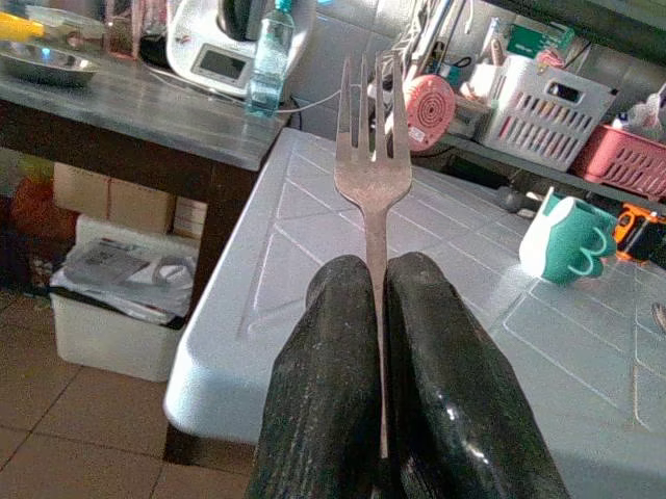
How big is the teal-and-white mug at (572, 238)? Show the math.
Physical size ≈ 10.0 cm
Edges: (551, 281), (589, 204)
Size in the image = √((589 − 551)² + (281 − 204)²) = 86 px
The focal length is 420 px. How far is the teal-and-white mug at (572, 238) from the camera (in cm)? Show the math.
Distance = focal length × physical size ÷ size in the image = 420 × 10.0 ÷ 86 = 48.8 cm
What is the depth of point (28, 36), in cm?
71.4
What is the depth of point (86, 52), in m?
0.958
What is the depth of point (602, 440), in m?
0.261
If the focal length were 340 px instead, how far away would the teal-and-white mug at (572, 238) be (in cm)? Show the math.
Distance = focal length × physical size ÷ size in the image = 340 × 10.0 ÷ 86 = 39.5 cm
